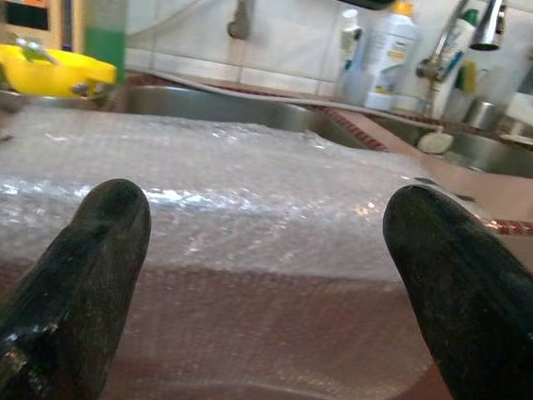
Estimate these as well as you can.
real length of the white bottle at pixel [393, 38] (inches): 9
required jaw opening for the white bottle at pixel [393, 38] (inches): 3
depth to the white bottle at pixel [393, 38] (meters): 0.79
